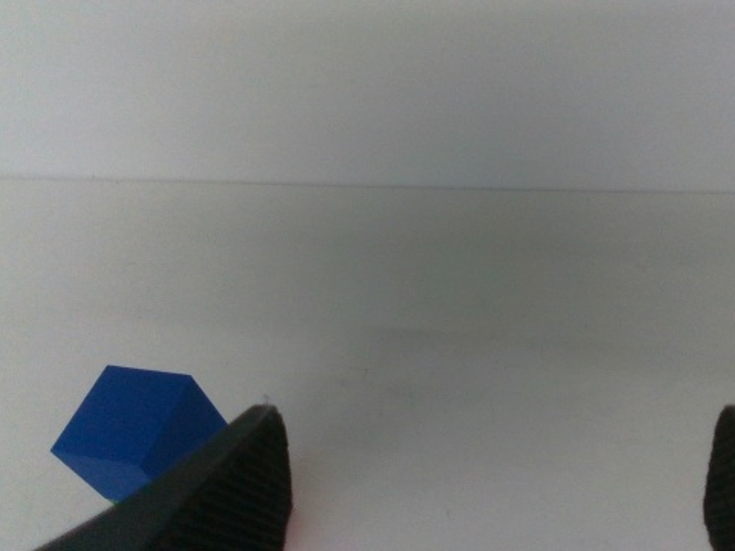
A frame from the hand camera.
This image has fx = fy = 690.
The gap between the jaw tips and the blue cube is about 291 mm.
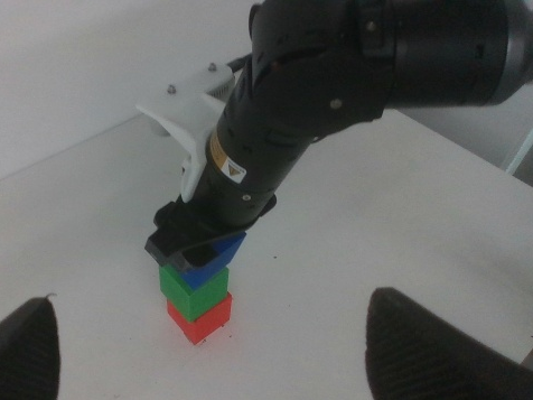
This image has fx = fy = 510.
The gap between the jaw tips and the green cube is about 377 mm.
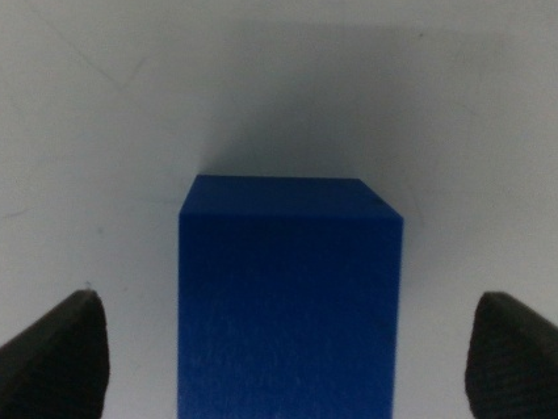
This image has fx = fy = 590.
The gap between the jaw tips and the blue cube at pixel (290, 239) is about 30 mm.
